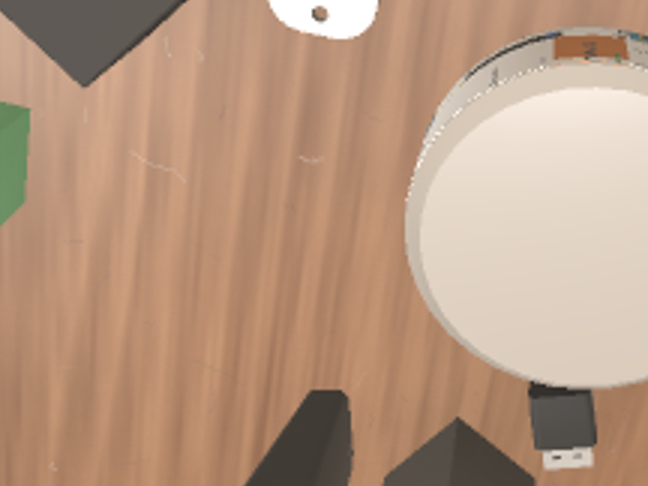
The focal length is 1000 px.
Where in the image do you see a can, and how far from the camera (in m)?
(589, 211), 0.217 m

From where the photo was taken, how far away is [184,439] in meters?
0.318

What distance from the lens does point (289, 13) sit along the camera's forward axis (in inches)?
9.53

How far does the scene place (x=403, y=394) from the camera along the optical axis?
29.5 centimetres

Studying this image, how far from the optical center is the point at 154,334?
0.988 feet

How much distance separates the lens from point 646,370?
234 millimetres
